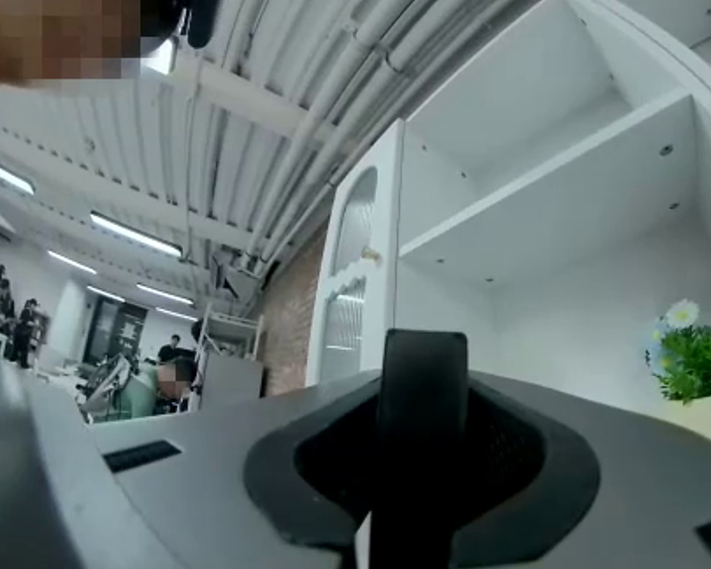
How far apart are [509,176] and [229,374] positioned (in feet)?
8.658

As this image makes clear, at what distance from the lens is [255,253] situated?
2859 millimetres

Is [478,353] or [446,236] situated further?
[478,353]

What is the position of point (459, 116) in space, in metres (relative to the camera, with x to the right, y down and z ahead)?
(0.199, -0.344, 0.446)

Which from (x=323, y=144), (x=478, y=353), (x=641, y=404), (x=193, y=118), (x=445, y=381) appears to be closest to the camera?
(x=445, y=381)

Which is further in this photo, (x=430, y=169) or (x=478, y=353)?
(x=430, y=169)

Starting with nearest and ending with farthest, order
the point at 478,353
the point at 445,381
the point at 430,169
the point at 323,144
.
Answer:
the point at 445,381, the point at 478,353, the point at 430,169, the point at 323,144

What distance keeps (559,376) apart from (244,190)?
9.187ft

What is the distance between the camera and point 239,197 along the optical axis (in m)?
2.644

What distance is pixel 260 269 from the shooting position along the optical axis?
3.163 meters

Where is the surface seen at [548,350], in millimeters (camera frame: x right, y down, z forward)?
(302, 119, 354)

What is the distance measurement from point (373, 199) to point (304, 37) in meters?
1.342

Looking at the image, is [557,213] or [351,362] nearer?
[557,213]

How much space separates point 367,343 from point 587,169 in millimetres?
342

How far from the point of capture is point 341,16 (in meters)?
0.970

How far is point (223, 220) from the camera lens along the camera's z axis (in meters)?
3.140

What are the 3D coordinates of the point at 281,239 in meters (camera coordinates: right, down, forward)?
(-0.668, -0.388, 2.414)

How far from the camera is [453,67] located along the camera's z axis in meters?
0.836

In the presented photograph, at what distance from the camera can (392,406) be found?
86 mm

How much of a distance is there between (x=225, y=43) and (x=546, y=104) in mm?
1751

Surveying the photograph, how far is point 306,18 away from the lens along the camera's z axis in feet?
3.310

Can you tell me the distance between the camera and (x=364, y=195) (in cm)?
55.9

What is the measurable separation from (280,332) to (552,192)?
2504mm
